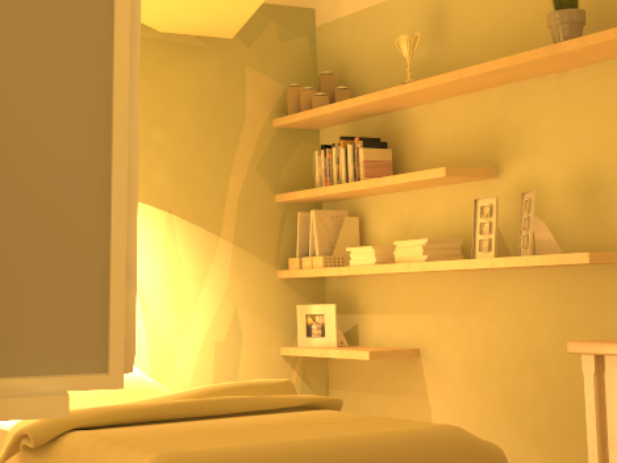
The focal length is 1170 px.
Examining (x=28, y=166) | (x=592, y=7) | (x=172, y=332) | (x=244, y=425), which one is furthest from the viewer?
(x=172, y=332)

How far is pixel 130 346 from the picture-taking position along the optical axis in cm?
158

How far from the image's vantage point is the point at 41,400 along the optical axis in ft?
4.90

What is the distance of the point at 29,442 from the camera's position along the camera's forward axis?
369 centimetres

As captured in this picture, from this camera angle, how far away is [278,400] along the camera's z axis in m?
4.26

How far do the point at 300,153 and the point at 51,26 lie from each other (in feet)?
15.9

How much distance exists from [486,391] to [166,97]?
2101mm

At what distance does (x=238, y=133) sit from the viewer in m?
6.07

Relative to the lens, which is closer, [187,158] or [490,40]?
[490,40]

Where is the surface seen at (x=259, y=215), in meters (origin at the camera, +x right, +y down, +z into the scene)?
(-0.26, -0.09, 6.12)

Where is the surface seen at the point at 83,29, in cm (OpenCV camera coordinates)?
(-29, -26, 148)

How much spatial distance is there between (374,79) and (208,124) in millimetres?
869

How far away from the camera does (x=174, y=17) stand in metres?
5.40

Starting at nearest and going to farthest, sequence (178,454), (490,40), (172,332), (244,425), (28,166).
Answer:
(28,166), (178,454), (244,425), (490,40), (172,332)

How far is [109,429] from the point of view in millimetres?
3777

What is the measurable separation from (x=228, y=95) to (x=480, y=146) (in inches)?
55.6

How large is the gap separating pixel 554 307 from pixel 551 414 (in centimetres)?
45

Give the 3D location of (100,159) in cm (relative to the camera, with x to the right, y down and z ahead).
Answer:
(-27, -9, 151)

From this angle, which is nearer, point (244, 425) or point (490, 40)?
point (244, 425)

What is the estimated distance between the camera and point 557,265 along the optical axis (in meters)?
4.63

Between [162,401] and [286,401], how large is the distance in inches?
19.9

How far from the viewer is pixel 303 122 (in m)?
6.09

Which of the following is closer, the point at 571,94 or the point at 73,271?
the point at 73,271
